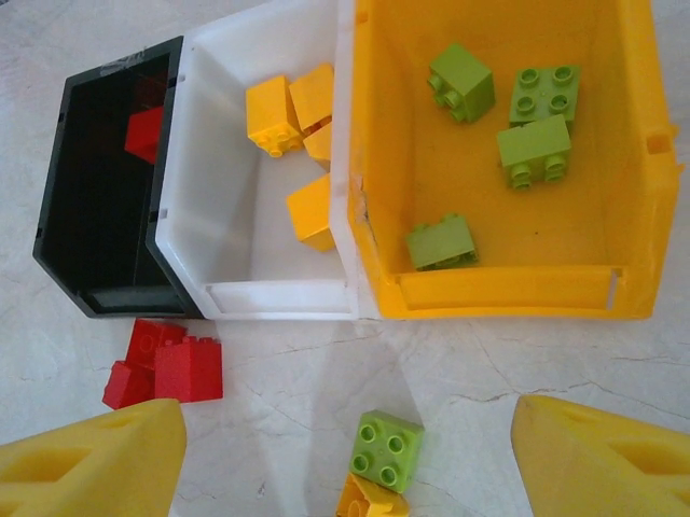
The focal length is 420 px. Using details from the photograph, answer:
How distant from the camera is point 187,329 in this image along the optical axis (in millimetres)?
322

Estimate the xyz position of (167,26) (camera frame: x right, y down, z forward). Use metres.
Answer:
(-0.169, -0.230, 0.412)

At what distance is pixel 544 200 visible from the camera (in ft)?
0.749

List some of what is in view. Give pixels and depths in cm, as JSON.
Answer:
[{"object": "loose lime green brick", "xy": [387, 450], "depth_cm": 22.0}, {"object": "black plastic bin", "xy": [65, 215], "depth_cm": 30.7}]

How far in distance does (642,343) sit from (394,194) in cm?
13.9

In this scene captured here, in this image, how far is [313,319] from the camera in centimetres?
24.4

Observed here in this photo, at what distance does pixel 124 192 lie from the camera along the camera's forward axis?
13.86 inches

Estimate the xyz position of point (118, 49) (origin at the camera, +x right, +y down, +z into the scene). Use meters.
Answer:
(-0.233, -0.222, 0.441)

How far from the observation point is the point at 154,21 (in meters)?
0.424

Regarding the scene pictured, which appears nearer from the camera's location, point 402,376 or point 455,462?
point 455,462

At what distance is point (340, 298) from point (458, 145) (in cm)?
11.8

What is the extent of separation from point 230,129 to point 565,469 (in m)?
0.278

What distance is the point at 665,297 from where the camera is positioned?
0.656 feet

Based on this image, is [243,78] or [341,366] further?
[243,78]

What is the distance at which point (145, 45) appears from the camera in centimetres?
42.2

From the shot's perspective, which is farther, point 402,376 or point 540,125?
point 402,376

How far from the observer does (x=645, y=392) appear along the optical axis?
196mm

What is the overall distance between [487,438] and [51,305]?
40.1 centimetres
